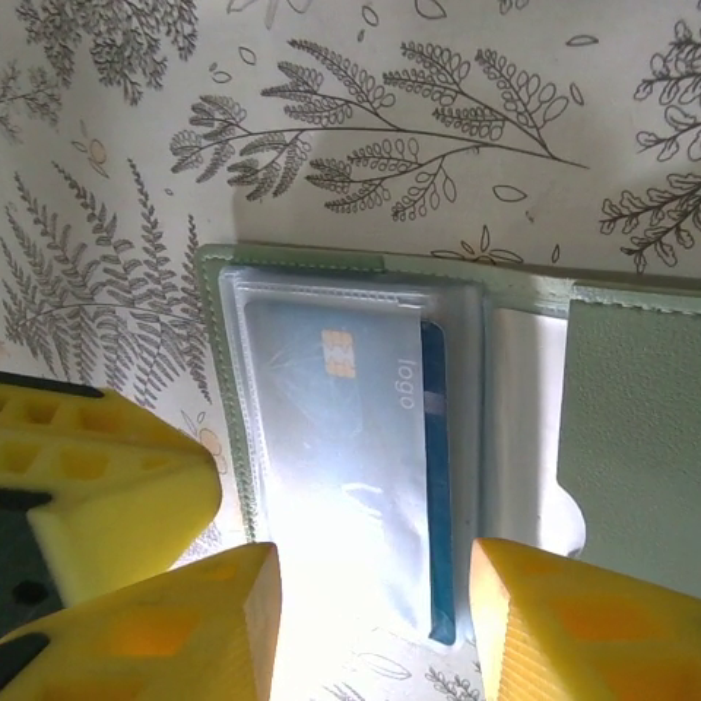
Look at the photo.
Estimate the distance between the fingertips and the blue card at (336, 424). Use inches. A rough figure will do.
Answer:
2 in away.
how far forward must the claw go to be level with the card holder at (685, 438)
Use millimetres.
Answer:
About 19 mm.
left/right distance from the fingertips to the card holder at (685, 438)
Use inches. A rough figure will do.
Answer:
It's 2 in right.
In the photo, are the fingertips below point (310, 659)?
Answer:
No.
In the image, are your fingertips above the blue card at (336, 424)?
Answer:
No.
